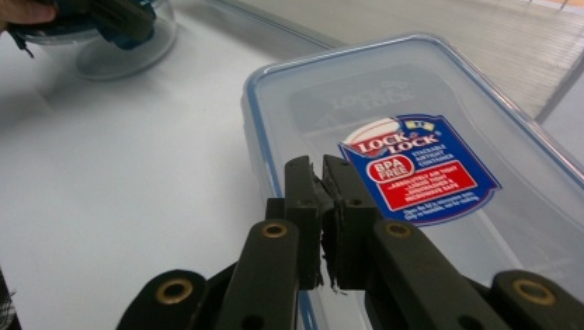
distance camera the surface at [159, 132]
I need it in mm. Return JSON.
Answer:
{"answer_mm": 256}
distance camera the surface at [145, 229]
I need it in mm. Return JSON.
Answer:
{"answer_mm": 204}
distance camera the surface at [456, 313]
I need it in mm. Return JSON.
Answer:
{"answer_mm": 48}
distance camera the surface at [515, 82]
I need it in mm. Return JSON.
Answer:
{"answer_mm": 231}
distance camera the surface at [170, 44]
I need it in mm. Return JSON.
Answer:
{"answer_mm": 334}
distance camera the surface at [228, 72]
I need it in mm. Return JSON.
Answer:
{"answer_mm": 296}
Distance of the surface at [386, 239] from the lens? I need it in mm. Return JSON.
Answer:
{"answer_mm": 67}
